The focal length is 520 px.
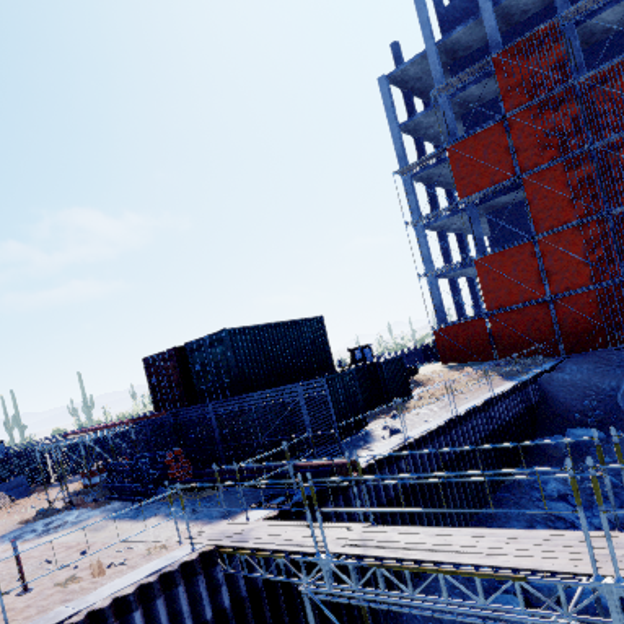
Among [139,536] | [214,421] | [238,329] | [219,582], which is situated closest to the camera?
[219,582]

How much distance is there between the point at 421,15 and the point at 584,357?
27.1 meters

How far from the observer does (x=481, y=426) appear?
21624 millimetres

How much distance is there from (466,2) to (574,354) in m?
28.0

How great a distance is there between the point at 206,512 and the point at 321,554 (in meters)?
5.31

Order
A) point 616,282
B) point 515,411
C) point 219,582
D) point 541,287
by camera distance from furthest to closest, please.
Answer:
point 541,287
point 616,282
point 515,411
point 219,582

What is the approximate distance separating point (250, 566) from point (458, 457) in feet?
36.3

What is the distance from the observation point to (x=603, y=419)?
2625cm

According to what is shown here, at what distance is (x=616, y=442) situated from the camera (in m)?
7.30

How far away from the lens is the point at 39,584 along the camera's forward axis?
948 centimetres

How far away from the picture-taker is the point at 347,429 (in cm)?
2087

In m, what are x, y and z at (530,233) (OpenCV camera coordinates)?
(15.77, -5.32, 42.73)

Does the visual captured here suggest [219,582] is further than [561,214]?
No

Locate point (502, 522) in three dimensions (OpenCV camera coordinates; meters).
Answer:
(6.81, 7.81, 19.35)

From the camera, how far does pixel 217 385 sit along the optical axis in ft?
63.5

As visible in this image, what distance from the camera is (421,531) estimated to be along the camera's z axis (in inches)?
336

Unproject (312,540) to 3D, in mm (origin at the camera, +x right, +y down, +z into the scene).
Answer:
(-27, 4191, 9114)

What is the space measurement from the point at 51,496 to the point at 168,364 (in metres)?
9.50

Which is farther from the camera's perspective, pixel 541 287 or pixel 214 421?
pixel 541 287

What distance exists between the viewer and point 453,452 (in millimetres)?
19423

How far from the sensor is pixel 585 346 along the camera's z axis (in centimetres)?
3520

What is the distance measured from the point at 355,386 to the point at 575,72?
27031 mm

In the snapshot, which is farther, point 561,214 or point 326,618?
point 561,214
